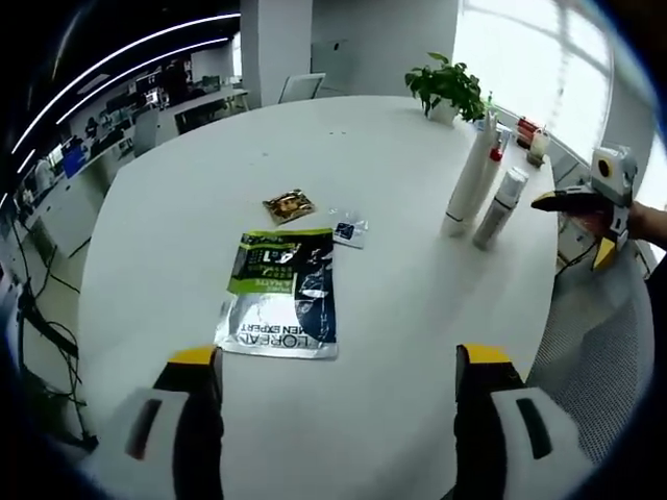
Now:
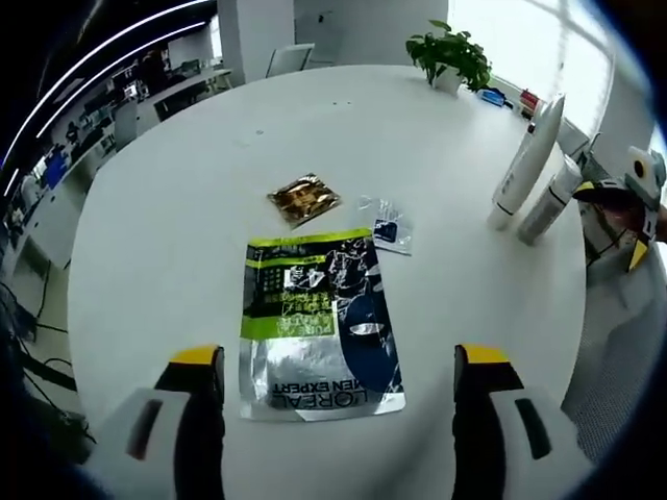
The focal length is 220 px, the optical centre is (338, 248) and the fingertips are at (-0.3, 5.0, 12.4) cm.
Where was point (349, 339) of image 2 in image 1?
[301, 299]
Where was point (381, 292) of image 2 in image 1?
[330, 270]
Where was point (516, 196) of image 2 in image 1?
[460, 204]
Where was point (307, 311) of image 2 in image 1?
[276, 277]
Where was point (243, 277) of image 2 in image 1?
[235, 256]
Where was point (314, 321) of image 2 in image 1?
[279, 284]
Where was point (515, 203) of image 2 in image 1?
[462, 211]
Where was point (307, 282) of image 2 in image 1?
[280, 260]
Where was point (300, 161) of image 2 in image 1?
[293, 177]
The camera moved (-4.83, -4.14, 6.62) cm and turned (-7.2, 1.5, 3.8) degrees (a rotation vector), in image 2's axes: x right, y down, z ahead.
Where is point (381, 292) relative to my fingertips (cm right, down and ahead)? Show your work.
In image 1: (330, 270)
Lens distortion: small
Without the rotation = (330, 270) rotated by (7.2, -1.5, -3.8) degrees = (325, 243)
Disparity in x = 325 - 381 = -56 px
Pixels from centre = 325 - 338 = -13 px
Depth = (focal length * move right - pixels from centre * move ahead) / disparity = (220 * (-4.83) - (-13) * 6.62) / (-56) = (-1062.6 - (-86.06)) / (-56) = -976.54 / (-56) = 17.4 cm
Right of the camera: about 3.6 cm
Down from the camera: about 3.5 cm
Offset = (right, down, depth) - fingertips = (3.6, 3.5, 17.4) - (-0.3, 5.0, 12.4) = (3.9, -1.5, 5.0) cm
Would the fingertips close on that exact spot? no
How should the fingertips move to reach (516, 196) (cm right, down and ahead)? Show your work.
In image 1: (460, 204)
Lens distortion: too large to triangulate
Depth: about 17.4 cm
Right of the camera: about 19.2 cm
Down from the camera: about -5.7 cm
Offset = (right, down, depth) - fingertips = (19.2, -5.7, 17.4) - (-0.3, 5.0, 12.4) = (19.5, -10.7, 5.0) cm
Would the fingertips close on that exact spot? no
